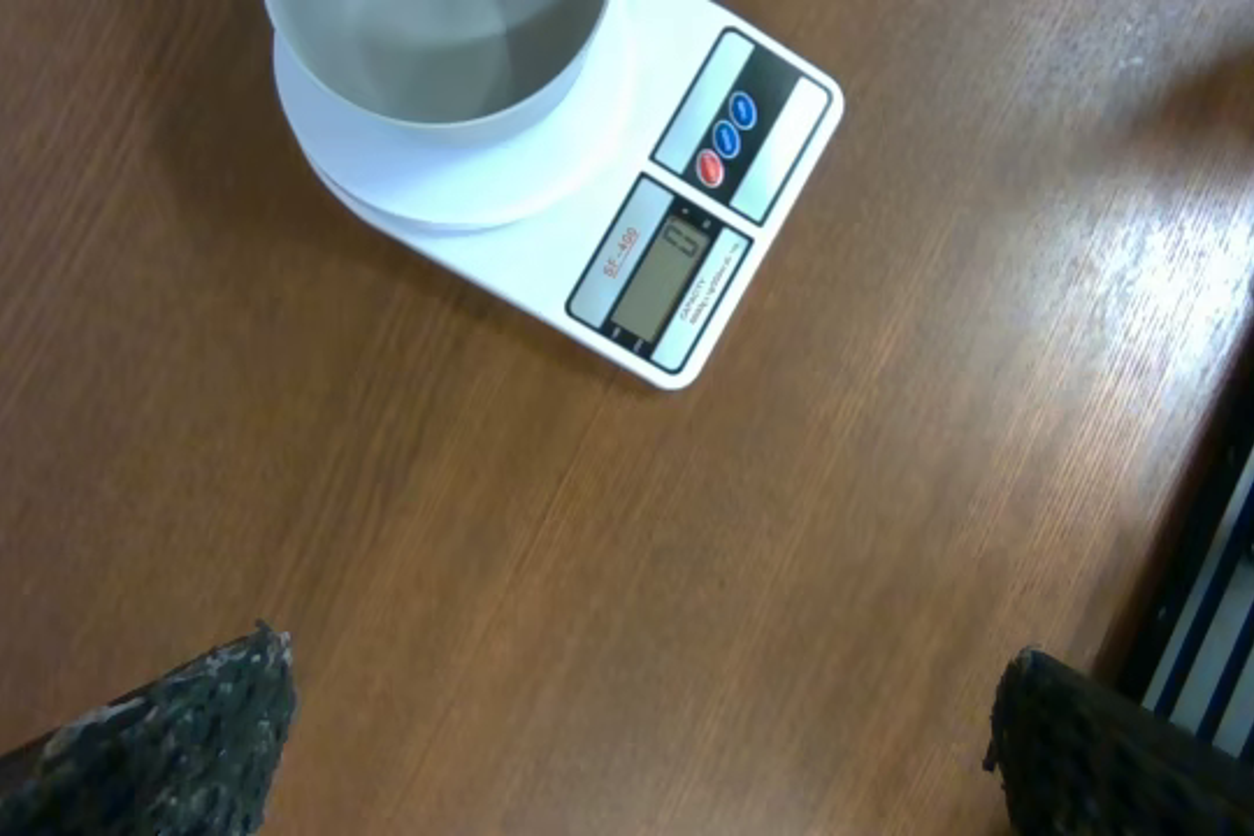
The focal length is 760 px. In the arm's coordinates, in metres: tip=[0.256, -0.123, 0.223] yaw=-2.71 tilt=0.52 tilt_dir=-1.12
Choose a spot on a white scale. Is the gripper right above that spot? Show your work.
White scale: at (604, 217)
Where the gripper would land: (658, 531)
Error right in the picture ≈ -0.023 m
Error up in the picture ≈ 0.131 m
Picture right, in the arm's axes = (cos(yaw), sin(yaw)) = (cos(-2.71), sin(-2.71)) = (-0.908, -0.418)
Picture up, in the arm's axes = (-sin(yaw), cos(yaw)) = (0.418, -0.908)
Move = error right × picture right + error up × picture up = -0.023 × (-0.908, -0.418) + 0.131 × (0.418, -0.908) = (0.076, -0.109) m
New position = tip + move = (0.256, -0.123) + (0.076, -0.109) = (0.332, -0.232) m
Distance to move = √(0.076² + (-0.109)²) = 0.133 m
Lined up (within 0.02 m)? 0.133 ≥ 0.02, so no
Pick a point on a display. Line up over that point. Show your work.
Display: at (679, 247)
Where the gripper would land: (658, 531)
Error right in the picture ≈ 0.008 m
Error up in the picture ≈ 0.120 m
Picture right, in the arm's axes = (cos(yaw), sin(yaw)) = (cos(-2.71), sin(-2.71)) = (-0.908, -0.418)
Picture up, in the arm's axes = (-sin(yaw), cos(yaw)) = (0.418, -0.908)
Move = error right × picture right + error up × picture up = 0.008 × (-0.908, -0.418) + 0.120 × (0.418, -0.908) = (0.043, -0.112) m
New position = tip + move = (0.256, -0.123) + (0.043, -0.112) = (0.299, -0.235) m
Distance to move = √(0.043² + (-0.112)²) = 0.120 m
Lined up before the move (within 0.02 m)? 0.120 ≥ 0.02, so no
